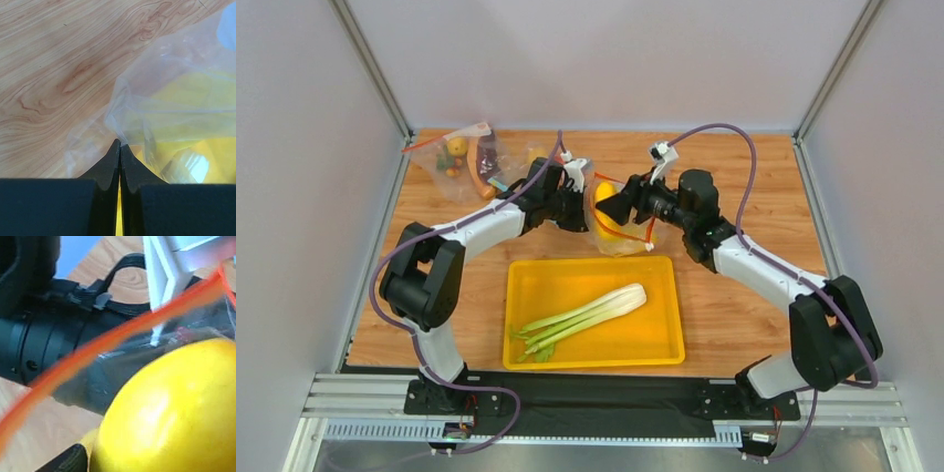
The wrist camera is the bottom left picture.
point column 215, row 409 range from camera: 12.4 centimetres
viewer distance to the orange-yellow oval fruit at column 175, row 426: 12.3 centimetres
proximity winner point column 220, row 422 vs point column 180, row 272: point column 220, row 422
